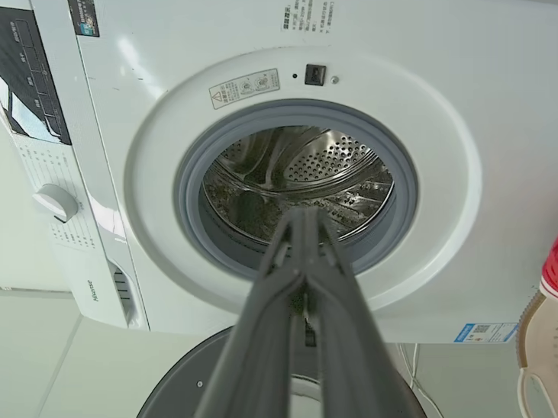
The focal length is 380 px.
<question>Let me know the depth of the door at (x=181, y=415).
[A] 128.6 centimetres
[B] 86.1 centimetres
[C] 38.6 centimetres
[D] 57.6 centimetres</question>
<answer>[D]</answer>
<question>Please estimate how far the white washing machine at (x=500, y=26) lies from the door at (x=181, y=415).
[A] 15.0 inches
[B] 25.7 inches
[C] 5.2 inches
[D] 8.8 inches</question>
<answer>[B]</answer>
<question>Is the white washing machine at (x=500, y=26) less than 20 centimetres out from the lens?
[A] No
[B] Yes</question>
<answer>[A]</answer>
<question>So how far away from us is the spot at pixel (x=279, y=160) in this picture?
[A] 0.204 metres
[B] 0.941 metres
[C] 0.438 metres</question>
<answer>[B]</answer>
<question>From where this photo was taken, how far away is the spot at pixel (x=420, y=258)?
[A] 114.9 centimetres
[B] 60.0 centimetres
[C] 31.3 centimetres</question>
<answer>[B]</answer>
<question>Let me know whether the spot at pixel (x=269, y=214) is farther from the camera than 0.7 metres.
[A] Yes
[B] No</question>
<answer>[A]</answer>
